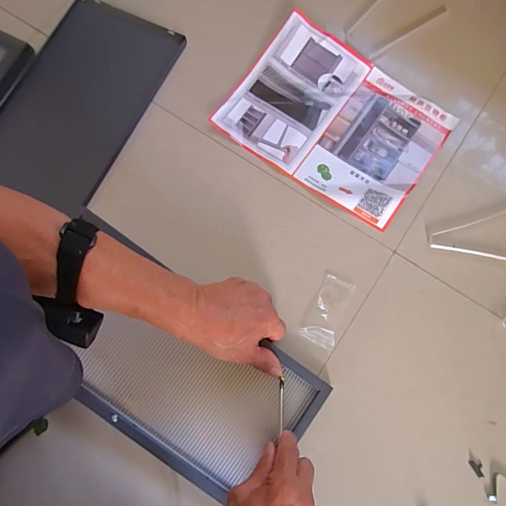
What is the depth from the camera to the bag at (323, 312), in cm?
45.4
